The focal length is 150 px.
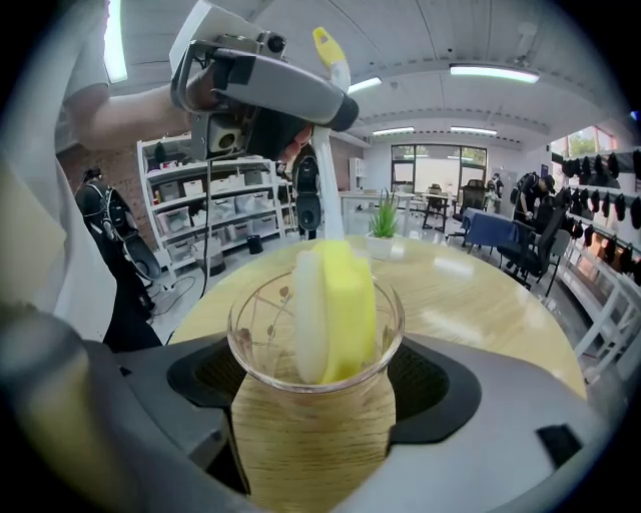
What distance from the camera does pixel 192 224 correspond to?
177.3cm

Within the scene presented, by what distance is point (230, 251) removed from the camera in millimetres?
2460

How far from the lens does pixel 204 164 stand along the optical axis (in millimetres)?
1611

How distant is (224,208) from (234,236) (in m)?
0.492

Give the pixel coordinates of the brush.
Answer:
(336, 300)

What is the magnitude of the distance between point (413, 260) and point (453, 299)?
4.80 inches

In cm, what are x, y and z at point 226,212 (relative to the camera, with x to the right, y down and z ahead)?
(-138.1, -68.9, 206.2)

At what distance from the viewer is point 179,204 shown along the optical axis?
5.456ft

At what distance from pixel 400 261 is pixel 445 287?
0.334 feet

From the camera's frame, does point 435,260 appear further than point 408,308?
Yes

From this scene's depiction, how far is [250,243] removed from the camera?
2.313m

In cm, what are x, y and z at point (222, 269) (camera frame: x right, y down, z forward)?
(-126.2, 14.6, 183.0)

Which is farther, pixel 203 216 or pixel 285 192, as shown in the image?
pixel 285 192

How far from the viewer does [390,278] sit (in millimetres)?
239

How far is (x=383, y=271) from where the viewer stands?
25.8cm

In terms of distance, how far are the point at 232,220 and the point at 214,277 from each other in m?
1.008

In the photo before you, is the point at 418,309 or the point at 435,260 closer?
the point at 418,309

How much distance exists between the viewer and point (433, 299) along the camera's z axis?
184 millimetres
